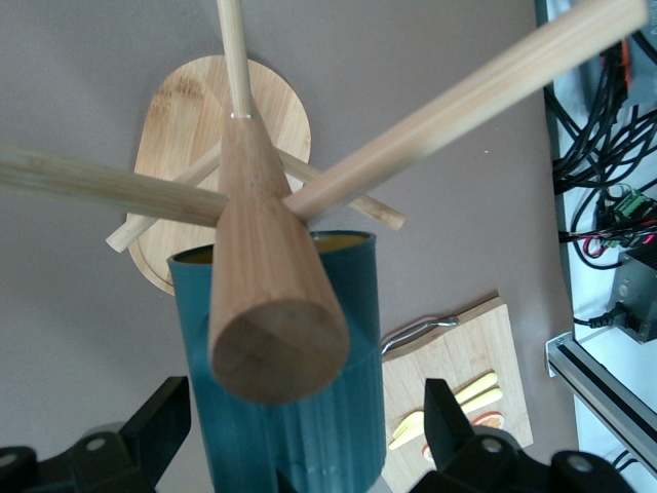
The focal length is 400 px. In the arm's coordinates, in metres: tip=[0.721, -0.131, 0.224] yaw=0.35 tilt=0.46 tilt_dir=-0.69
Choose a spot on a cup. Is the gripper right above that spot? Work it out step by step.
Cup: pixel (308, 412)
Going straight down, the gripper lands at: (258, 208)
Error right in the picture ≈ -0.006 m (measured parallel to the ground, though from here the point appears right of the landing spot)
Error up in the picture ≈ 0.040 m (measured parallel to the ground, though from here the point appears below the landing spot)
Picture right, in the arm's axes = (cos(yaw), sin(yaw)) = (cos(0.35), sin(0.35)) = (0.939, 0.343)
Picture up, in the arm's axes = (-sin(yaw), cos(yaw)) = (-0.343, 0.939)
Move = error right × picture right + error up × picture up = -0.006 × (0.939, 0.343) + 0.040 × (-0.343, 0.939) = (-0.019, 0.036) m
Goal = tip + move = (0.721, -0.131) + (-0.019, 0.036) = (0.702, -0.095) m
Distance to move = √((-0.019)² + 0.036²) = 0.041 m
Lined up (within 0.02 m)? 0.041 ≥ 0.02, so no
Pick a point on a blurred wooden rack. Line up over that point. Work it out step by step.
Blurred wooden rack: pixel (270, 308)
Going straight down, the gripper lands at: (258, 208)
Error right in the picture ≈ -0.014 m (measured parallel to the ground, though from here the point appears right of the landing spot)
Error up in the picture ≈ 0.093 m (measured parallel to the ground, though from here the point appears below the landing spot)
Picture right, in the arm's axes = (cos(yaw), sin(yaw)) = (cos(0.35), sin(0.35)) = (0.939, 0.343)
Picture up, in the arm's axes = (-sin(yaw), cos(yaw)) = (-0.343, 0.939)
Move = error right × picture right + error up × picture up = -0.014 × (0.939, 0.343) + 0.093 × (-0.343, 0.939) = (-0.045, 0.083) m
Goal = tip + move = (0.721, -0.131) + (-0.045, 0.083) = (0.676, -0.048) m
Distance to move = √((-0.045)² + 0.083²) = 0.094 m
Lined up to begin with (within 0.02 m)? 0.094 ≥ 0.02, so no
